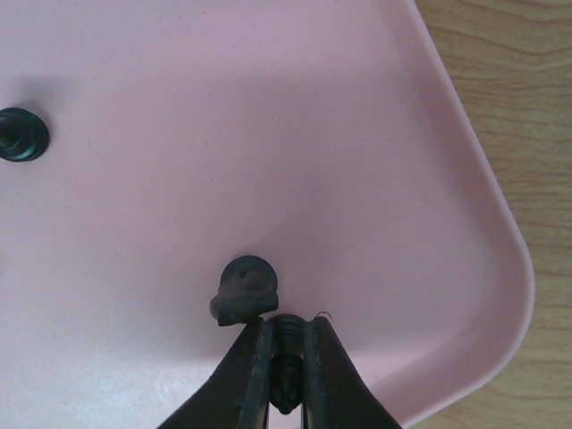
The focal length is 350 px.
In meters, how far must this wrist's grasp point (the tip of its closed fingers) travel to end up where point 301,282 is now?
0.022

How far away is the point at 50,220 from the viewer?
107 millimetres

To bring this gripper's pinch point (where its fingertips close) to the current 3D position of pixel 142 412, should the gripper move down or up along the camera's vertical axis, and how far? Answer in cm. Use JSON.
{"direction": "down", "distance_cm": 3.1}

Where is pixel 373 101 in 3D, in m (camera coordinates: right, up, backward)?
(0.028, 0.036, -0.112)

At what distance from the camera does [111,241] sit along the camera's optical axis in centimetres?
10.9

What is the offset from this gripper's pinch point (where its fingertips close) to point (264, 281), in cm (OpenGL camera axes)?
(-0.8, 1.3, -1.3)

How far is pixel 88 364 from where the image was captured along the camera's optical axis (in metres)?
0.111

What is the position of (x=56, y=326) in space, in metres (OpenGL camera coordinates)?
(-0.072, -0.036, -0.109)

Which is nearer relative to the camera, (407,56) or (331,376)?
(331,376)

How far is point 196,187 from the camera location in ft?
0.360

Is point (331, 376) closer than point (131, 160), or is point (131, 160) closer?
point (331, 376)

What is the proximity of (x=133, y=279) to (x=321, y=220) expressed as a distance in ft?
0.205

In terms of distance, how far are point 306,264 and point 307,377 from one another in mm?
39

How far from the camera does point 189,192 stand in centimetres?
11.0

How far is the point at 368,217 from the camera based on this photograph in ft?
0.374

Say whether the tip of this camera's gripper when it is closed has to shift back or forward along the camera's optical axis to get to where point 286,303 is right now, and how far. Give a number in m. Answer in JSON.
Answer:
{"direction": "forward", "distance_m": 0.019}

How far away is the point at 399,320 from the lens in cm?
11.7

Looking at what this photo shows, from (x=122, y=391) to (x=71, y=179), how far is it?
69 mm

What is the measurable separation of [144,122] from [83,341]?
7.2cm

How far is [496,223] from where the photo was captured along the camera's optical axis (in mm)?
109

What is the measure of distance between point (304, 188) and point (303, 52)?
4.3 centimetres

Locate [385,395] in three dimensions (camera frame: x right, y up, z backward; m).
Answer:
(0.033, -0.061, -0.116)

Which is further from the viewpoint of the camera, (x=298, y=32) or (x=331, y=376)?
(x=298, y=32)

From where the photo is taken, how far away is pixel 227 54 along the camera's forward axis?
108 mm

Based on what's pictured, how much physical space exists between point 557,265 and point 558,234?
11mm
